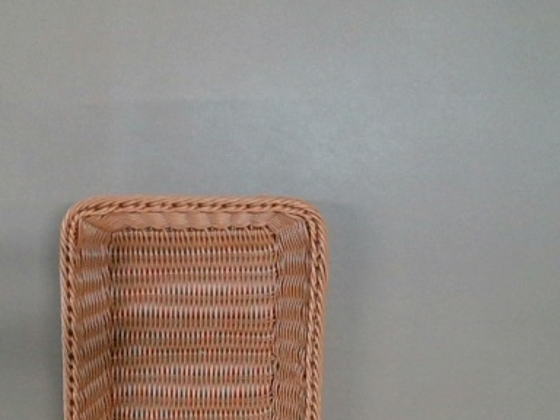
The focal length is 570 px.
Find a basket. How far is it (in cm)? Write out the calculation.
Location: (191, 368)
Opposite edges: (64, 370), (321, 370)
Size in pixels = 321 - 64 = 257 px
Physical size ≈ 24.3 cm
Distance from the camera = focal length * physical size / size in pixels = 570 * 24.3 / 257 = 53.9 cm
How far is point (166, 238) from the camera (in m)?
0.570
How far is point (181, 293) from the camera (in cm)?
57.7
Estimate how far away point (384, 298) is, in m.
0.590
